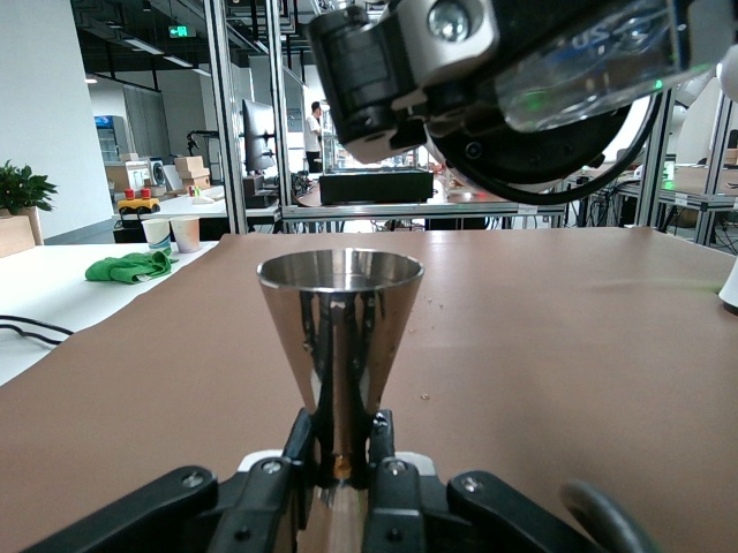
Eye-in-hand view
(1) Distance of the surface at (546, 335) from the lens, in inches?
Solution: about 23.3 inches
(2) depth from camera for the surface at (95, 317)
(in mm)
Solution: about 723 millimeters
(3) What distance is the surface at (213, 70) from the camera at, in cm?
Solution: about 114.0 centimeters
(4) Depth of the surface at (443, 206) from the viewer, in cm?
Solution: about 184.7 centimeters
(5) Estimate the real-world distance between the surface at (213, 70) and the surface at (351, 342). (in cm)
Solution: about 123.3 centimeters
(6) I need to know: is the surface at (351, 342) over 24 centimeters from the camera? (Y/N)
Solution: N
